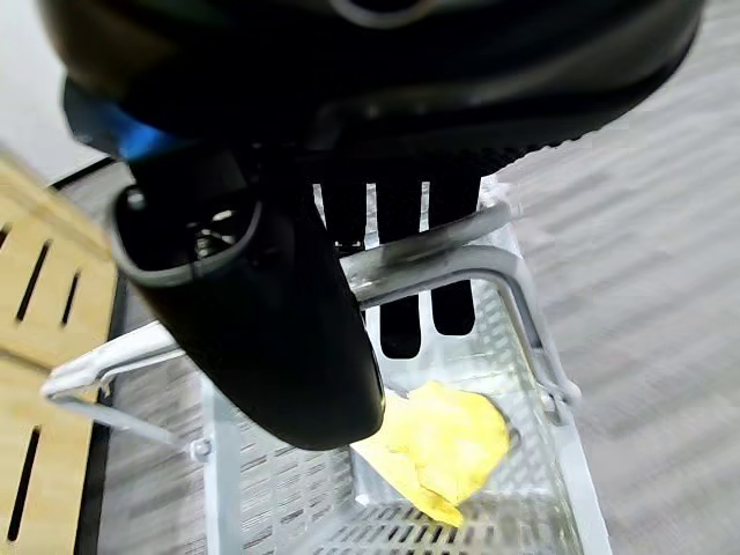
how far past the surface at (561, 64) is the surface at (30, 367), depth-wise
664 mm, approximately.
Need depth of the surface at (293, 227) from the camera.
I'd say 61 mm.
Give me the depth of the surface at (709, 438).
Somewhere near 510 mm.
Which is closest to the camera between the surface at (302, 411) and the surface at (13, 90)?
The surface at (302, 411) is closer.
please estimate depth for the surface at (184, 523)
The camera is 680 mm from the surface at (184, 523).
